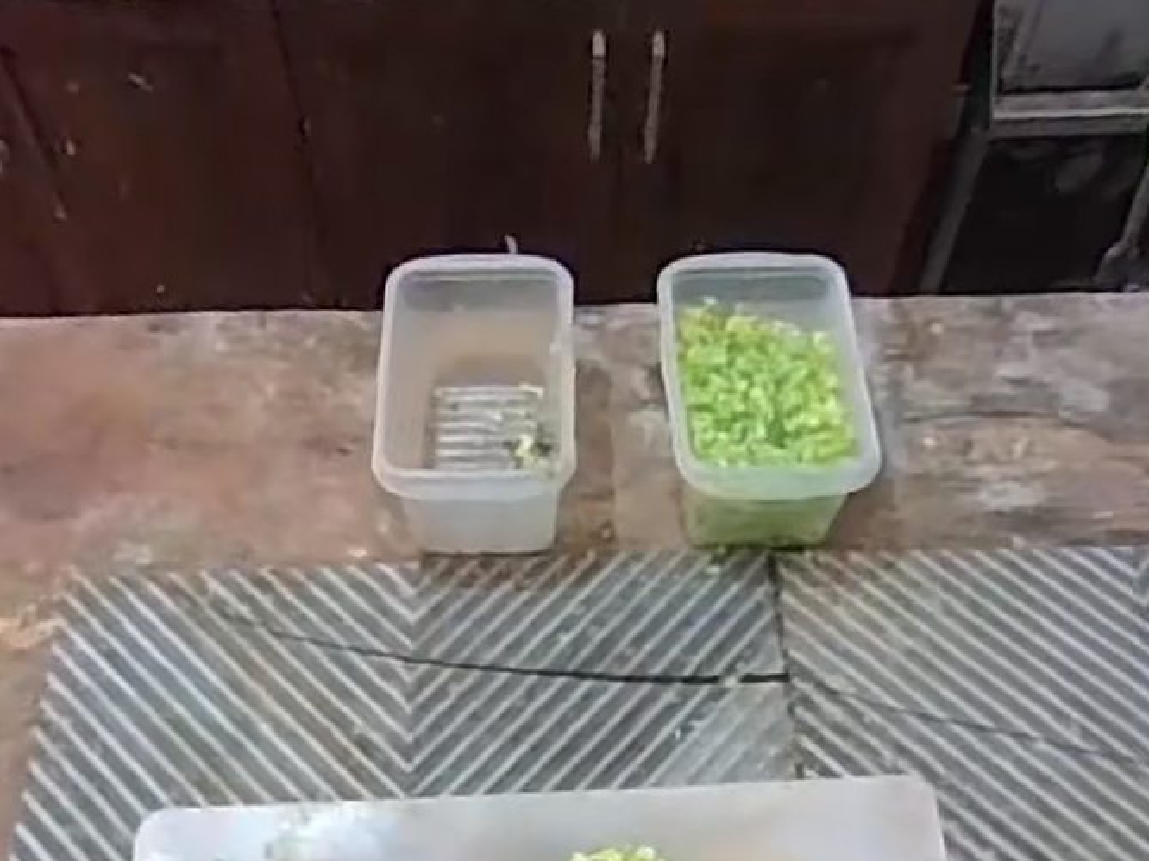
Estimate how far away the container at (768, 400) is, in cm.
74.0
